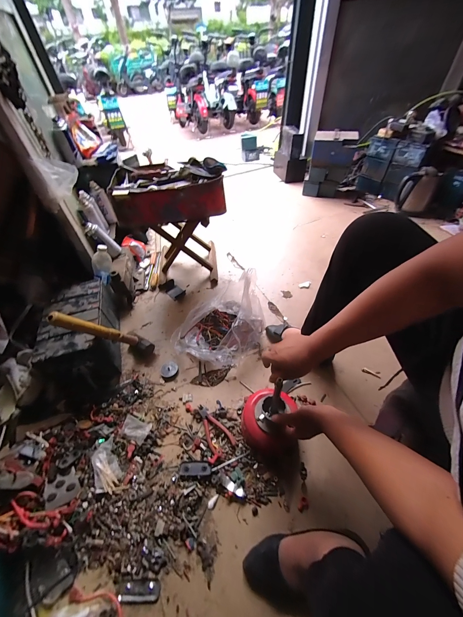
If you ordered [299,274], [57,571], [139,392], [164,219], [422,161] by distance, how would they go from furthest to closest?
[422,161], [299,274], [164,219], [139,392], [57,571]

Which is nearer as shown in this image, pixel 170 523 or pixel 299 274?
pixel 170 523

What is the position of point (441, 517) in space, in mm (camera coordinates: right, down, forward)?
(201, 200, 229)

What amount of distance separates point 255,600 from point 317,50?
2.34 meters

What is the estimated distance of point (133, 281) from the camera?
104.7 centimetres

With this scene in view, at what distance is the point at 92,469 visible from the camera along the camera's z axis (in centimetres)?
59.5

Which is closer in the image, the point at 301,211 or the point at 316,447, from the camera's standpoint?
the point at 316,447

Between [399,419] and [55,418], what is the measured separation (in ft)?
2.75

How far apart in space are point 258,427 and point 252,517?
187mm

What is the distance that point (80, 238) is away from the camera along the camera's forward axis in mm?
851

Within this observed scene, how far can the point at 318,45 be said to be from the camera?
1.40 m

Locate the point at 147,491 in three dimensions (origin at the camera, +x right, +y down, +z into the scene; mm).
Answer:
(-202, 441, 574)

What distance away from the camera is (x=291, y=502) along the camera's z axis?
54.9 cm

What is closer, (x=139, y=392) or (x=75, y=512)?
(x=75, y=512)

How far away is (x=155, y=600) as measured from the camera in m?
0.46

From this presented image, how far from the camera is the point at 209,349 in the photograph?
2.529 feet

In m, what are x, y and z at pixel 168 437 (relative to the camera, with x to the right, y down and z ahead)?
(-0.174, 0.354, 0.655)

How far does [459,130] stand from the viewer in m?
1.27

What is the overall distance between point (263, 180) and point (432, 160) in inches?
39.92

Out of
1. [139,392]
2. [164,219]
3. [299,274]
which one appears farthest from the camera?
[299,274]

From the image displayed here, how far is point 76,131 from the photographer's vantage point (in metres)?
1.01

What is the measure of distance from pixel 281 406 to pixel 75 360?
58.8 cm

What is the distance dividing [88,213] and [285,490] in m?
1.12
